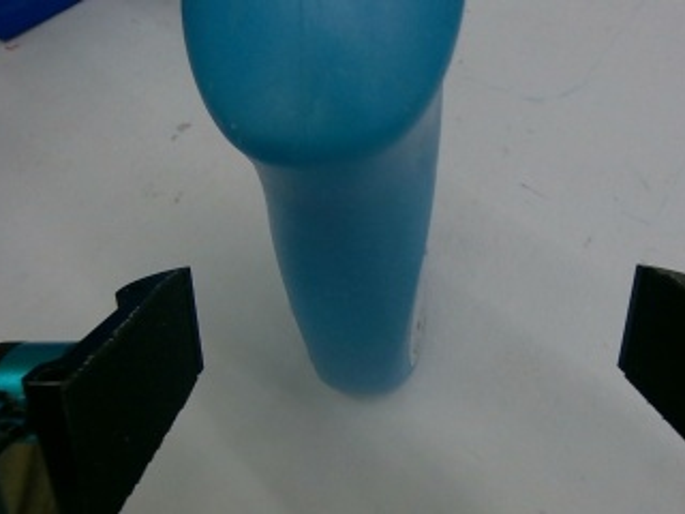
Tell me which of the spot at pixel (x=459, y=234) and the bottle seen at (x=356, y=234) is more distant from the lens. The spot at pixel (x=459, y=234) sits farther back.
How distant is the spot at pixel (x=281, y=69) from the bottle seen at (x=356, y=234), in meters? Estimated: 0.039 m.
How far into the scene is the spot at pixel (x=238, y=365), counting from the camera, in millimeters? 207 mm, roughly.
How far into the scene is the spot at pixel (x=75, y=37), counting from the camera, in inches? It's roughly 14.4 in from the lens.
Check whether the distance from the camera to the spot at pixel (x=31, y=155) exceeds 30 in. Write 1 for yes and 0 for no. 0
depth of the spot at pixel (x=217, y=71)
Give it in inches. It's roughly 3.0 in from the lens.
